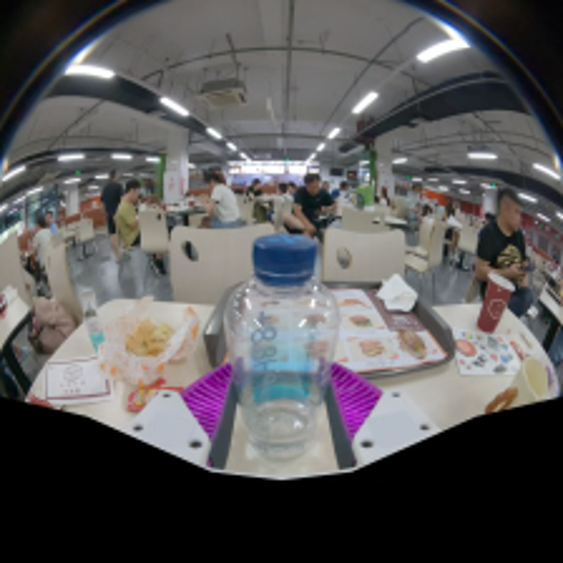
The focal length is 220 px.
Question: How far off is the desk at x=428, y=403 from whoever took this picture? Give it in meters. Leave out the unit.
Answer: 0.205

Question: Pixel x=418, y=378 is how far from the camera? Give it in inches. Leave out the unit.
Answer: 9.9

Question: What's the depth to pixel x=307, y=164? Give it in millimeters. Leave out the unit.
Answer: 6907

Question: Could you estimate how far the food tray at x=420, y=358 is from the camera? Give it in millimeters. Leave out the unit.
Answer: 282

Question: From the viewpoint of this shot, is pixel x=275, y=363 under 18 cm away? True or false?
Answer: true

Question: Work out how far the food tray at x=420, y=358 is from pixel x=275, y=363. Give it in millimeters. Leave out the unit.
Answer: 311

